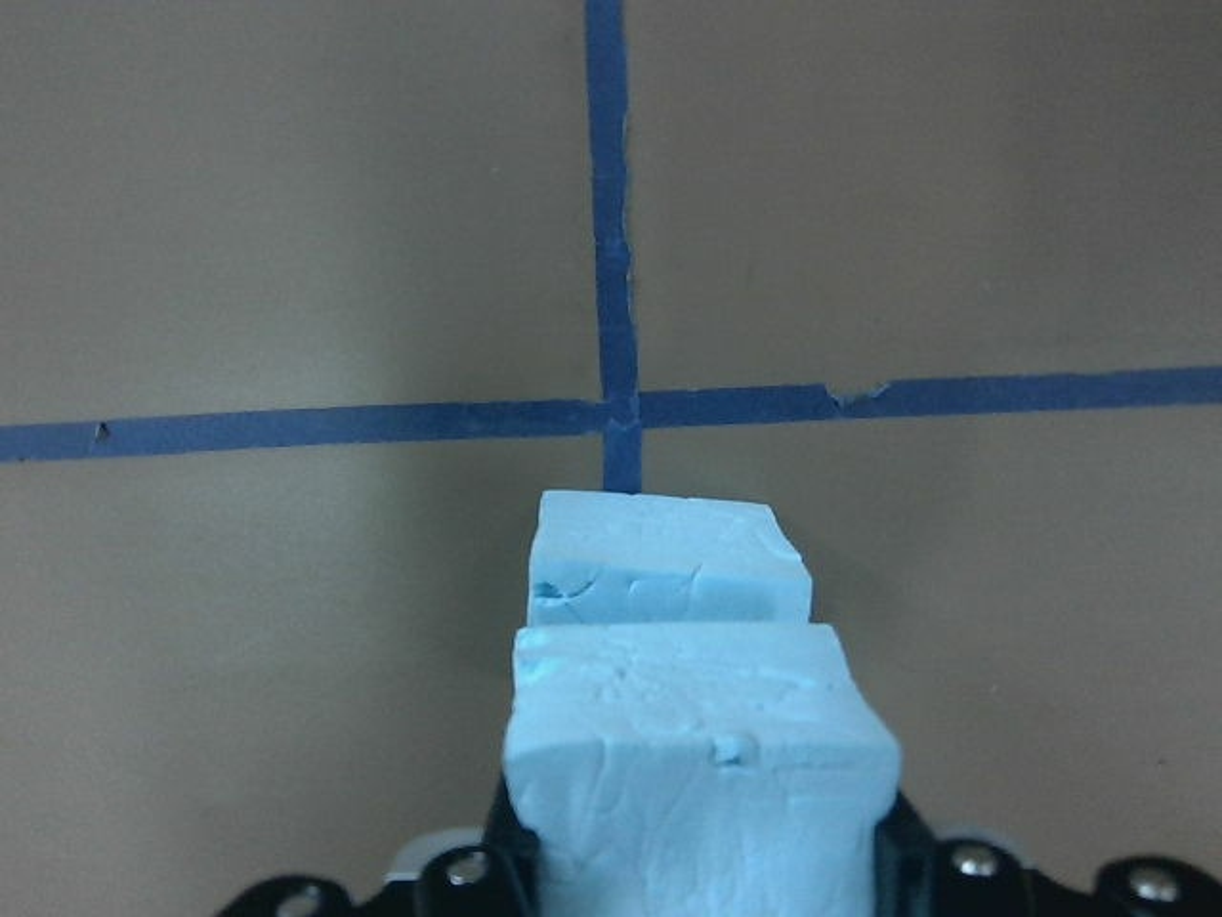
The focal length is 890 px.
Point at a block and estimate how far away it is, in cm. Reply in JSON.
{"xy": [617, 558], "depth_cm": 18.7}
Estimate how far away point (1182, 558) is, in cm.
24.1
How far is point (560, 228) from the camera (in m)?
0.225
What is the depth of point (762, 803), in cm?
12.7
